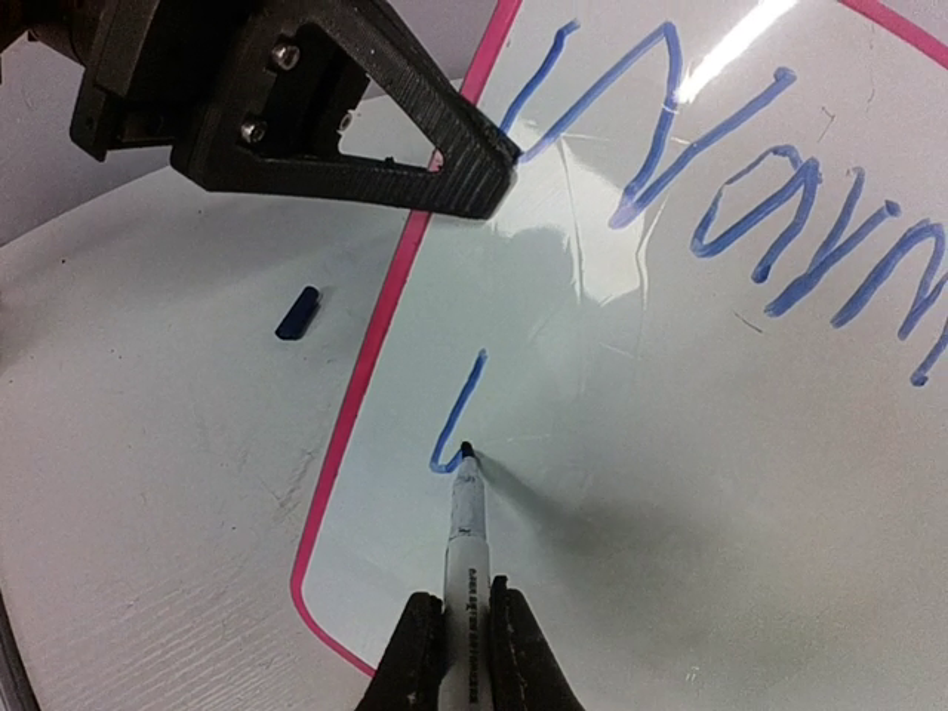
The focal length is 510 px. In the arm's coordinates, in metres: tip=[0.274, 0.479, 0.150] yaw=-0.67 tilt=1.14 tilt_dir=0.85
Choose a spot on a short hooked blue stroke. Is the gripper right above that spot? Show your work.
Short hooked blue stroke: at (452, 419)
Spot straight below the gripper: (432, 664)
Error right in the image ≈ -0.003 m
Error up in the image ≈ 0.056 m
Image right, in the arm's axes = (cos(yaw), sin(yaw)) = (cos(-0.67), sin(-0.67)) = (0.784, -0.621)
Image up, in the arm's axes = (-sin(yaw), cos(yaw)) = (0.621, 0.784)
Move = error right * image right + error up * image up = -0.003 * (0.784, -0.621) + 0.056 * (0.621, 0.784) = (0.032, 0.046) m
Target = tip + move = (0.274, 0.479) + (0.032, 0.046) = (0.306, 0.525) m
Distance to move = sqrt(0.032^2 + 0.046^2) = 0.056 m
Lined up (within 0.02 m)? 0.056 >= 0.02, so no
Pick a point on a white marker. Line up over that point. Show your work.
White marker: at (462, 533)
Spot straight below the gripper: (432, 664)
Error right in the image ≈ -0.002 m
Error up in the image ≈ 0.017 m
Image right, in the arm's axes = (cos(yaw), sin(yaw)) = (cos(-0.67), sin(-0.67)) = (0.784, -0.621)
Image up, in the arm's axes = (-sin(yaw), cos(yaw)) = (0.621, 0.784)
Move = error right * image right + error up * image up = -0.002 * (0.784, -0.621) + 0.017 * (0.621, 0.784) = (0.009, 0.015) m
Target = tip + move = (0.274, 0.479) + (0.009, 0.015) = (0.283, 0.494) m
Distance to move = sqrt(0.009^2 + 0.015^2) = 0.017 m
Lined up to begin with (within 0.02 m)? 0.017 < 0.02, so yes
